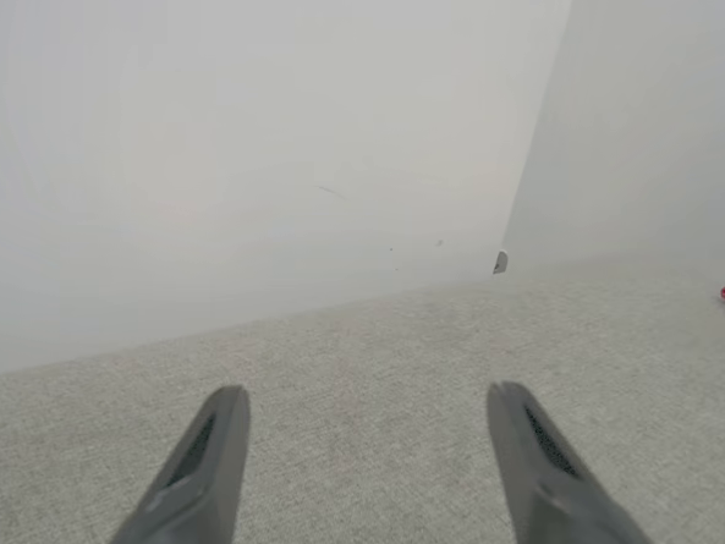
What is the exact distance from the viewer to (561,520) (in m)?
0.074

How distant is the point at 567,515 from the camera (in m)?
0.073

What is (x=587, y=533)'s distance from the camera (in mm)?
71

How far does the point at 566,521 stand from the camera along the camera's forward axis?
7.3 centimetres
